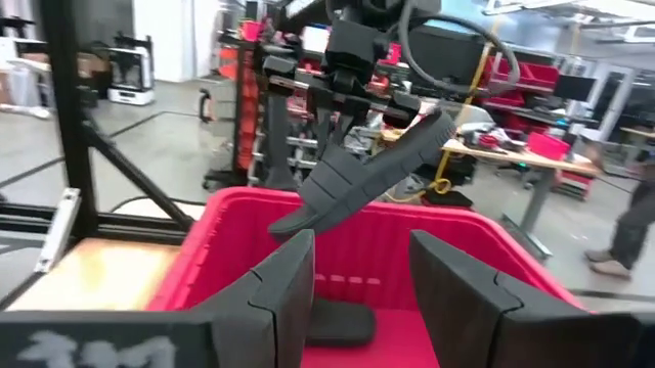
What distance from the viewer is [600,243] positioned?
10.286 feet

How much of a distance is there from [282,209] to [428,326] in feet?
1.367

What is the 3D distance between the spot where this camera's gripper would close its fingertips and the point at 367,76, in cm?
30.3

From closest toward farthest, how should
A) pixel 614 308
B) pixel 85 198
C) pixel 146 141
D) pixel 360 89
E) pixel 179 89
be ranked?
1. pixel 360 89
2. pixel 85 198
3. pixel 614 308
4. pixel 146 141
5. pixel 179 89

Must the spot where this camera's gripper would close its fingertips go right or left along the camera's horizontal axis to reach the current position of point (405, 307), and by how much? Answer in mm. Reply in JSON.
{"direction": "right", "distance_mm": 126}

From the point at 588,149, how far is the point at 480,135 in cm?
95.1

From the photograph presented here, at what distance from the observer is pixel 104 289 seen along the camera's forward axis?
0.541m

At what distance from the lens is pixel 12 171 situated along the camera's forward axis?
8.134 ft

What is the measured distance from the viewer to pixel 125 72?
4629mm

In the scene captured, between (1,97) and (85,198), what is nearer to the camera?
(85,198)

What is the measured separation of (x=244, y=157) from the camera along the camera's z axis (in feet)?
8.514

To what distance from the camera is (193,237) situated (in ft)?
1.211

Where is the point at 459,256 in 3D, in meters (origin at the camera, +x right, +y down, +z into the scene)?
(0.033, 0.018, 0.083)

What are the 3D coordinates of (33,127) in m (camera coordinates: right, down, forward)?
(-3.042, -0.596, 3.375)

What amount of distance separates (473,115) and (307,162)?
148.2cm

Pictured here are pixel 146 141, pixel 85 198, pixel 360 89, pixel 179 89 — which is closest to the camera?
pixel 360 89

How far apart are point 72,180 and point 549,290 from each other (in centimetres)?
77.4

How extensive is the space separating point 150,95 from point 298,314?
5.535 metres

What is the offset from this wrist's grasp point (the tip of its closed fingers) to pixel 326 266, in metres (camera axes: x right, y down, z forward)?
(-0.014, 0.115, 0.435)

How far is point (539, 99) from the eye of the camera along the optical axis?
4092 mm

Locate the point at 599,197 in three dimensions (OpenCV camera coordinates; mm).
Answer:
(3610, 169, 4383)

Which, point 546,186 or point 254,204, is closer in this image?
point 254,204

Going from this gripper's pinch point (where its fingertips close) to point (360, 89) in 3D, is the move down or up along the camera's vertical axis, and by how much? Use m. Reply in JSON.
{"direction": "up", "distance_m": 0.129}

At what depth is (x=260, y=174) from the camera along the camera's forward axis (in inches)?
91.60

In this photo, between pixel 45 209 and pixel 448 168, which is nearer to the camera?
pixel 45 209

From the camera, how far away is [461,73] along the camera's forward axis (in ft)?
14.400

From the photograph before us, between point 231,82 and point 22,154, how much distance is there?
1937mm
